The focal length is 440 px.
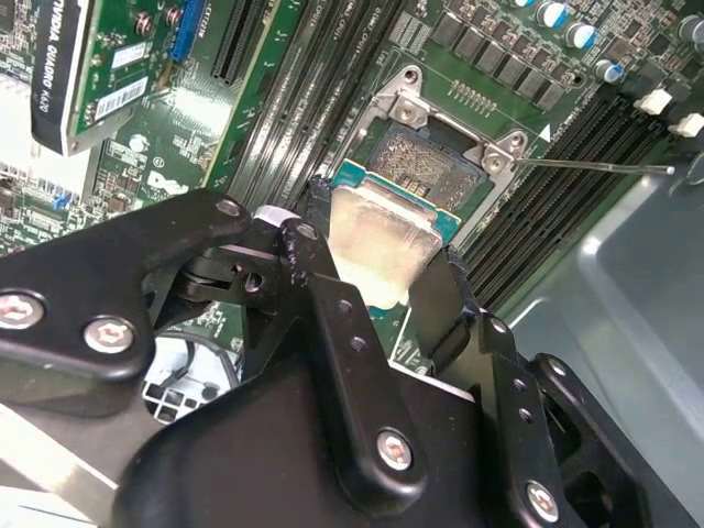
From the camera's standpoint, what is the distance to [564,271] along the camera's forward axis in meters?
0.23

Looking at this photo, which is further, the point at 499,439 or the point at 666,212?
the point at 666,212

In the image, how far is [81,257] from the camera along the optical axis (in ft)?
0.23

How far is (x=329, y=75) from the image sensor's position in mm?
178

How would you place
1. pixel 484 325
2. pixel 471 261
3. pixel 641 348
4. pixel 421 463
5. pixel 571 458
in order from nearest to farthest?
1. pixel 421 463
2. pixel 571 458
3. pixel 484 325
4. pixel 641 348
5. pixel 471 261

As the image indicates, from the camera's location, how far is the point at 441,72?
0.582ft

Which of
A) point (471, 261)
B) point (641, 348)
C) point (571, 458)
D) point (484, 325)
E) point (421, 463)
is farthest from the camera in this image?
point (471, 261)

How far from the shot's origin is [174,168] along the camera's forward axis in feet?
0.67

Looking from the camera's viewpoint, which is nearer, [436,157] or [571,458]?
[571,458]

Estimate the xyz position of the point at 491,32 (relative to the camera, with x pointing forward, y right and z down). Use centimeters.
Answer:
(16.8, 5.5, -8.9)

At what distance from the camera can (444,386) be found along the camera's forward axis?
0.09 meters

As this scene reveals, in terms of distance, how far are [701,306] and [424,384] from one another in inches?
5.33

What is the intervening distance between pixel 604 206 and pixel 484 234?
0.06 metres

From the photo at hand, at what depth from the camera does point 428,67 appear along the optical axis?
17.7 cm

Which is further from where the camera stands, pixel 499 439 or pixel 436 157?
pixel 436 157

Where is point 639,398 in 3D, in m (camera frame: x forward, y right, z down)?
(0.163, 0.110, 0.052)

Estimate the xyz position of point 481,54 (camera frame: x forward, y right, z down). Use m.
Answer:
(0.170, 0.052, -0.081)

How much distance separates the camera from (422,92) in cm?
18.2

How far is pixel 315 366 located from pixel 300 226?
0.158ft

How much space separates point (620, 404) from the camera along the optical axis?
0.555ft

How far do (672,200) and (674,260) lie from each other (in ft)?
0.10

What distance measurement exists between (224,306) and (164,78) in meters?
0.13

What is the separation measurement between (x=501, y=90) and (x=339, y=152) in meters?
0.07
